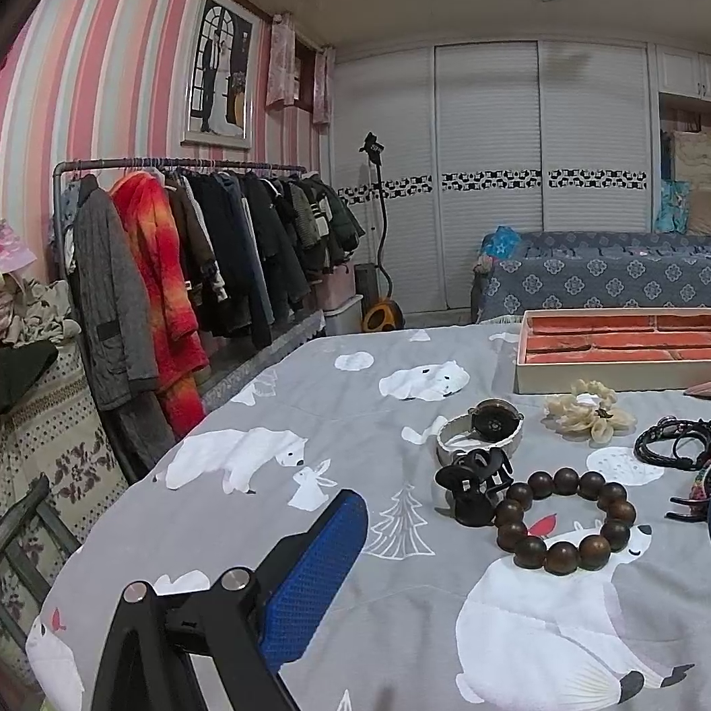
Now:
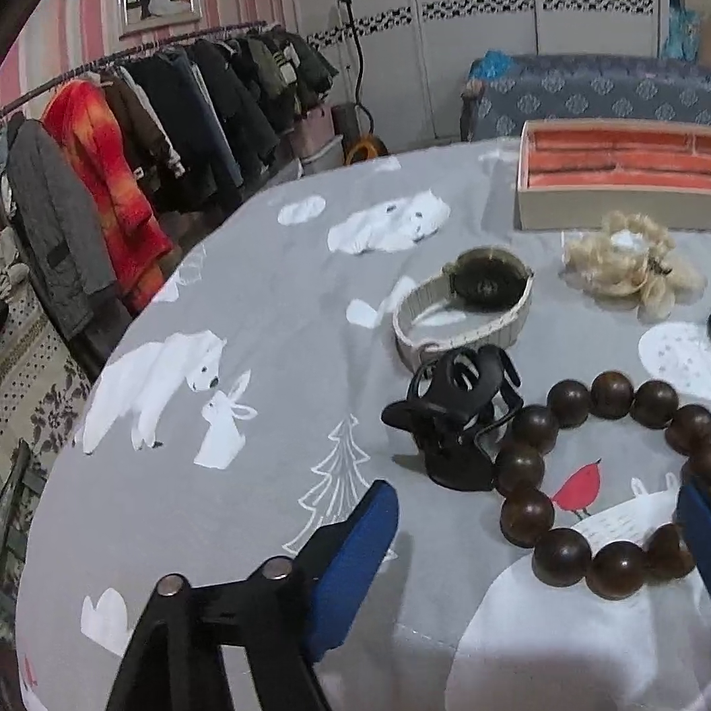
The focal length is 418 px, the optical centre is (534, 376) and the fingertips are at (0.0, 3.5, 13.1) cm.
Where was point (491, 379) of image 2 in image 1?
[495, 462]
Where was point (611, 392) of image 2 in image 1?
[565, 479]
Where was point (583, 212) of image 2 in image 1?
[562, 381]
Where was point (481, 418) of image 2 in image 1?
[488, 483]
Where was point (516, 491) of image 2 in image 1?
[506, 520]
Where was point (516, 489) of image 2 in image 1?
[506, 519]
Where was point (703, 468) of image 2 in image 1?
[615, 513]
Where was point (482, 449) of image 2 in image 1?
[488, 498]
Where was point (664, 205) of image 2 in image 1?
[616, 374]
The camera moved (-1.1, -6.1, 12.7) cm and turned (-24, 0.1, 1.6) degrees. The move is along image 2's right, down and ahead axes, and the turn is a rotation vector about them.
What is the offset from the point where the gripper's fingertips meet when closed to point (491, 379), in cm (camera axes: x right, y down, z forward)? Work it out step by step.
In image 1: (495, 462)
Lens distortion: small
With the camera's turn undone = (495, 462) rotated by (24, -0.1, -1.6) degrees = (494, 285)
Shift in y = 285 − 379 = -94 px
Pixels from centre = 285 − 376 = -91 px
Depth = (focal length × move down − pixels from centre × move ahead) ÷ shift = (418 × (-6.1) − (-91) × 12.7) ÷ (-94) = (-2549.8 − (-1155.7)) ÷ (-94) = -1394.1 ÷ (-94) = 14.8 cm
Right of the camera = (x − centre x) × depth ÷ focal length = (491 − 534) × 14.8 ÷ 418 = -1.5 cm
Down from the camera = (y − centre y) × depth ÷ focal length = (379 − 376) × 14.8 ÷ 418 = 0.1 cm
Offset = (right, down, depth) − fingertips = (-1.5, 0.1, 14.8) − (0.0, 3.5, 13.1) = (-1.5, -3.4, 1.7) cm
Between the fingers? no
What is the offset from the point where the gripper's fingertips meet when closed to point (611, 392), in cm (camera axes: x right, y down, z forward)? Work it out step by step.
In image 1: (565, 479)
Lens distortion: small
With the camera's turn undone = (565, 479) rotated by (24, -0.1, -1.6) degrees = (564, 300)
Shift in y = 300 − 392 = -92 px
Pixels from centre = 300 − 376 = -76 px
Depth = (focal length × move down − pixels from centre × move ahead) ÷ shift = (418 × (-6.1) − (-76) × 12.7) ÷ (-92) = (-2549.8 − (-965.2)) ÷ (-92) = -1584.6 ÷ (-92) = 17.2 cm
Right of the camera = (x − centre x) × depth ÷ focal length = (611 − 534) × 17.2 ÷ 418 = 3.2 cm
Down from the camera = (y − centre y) × depth ÷ focal length = (392 − 376) × 17.2 ÷ 418 = 0.7 cm
Offset = (right, down, depth) − fingertips = (3.2, 0.7, 17.2) − (0.0, 3.5, 13.1) = (3.2, -2.8, 4.1) cm
Between the fingers? no
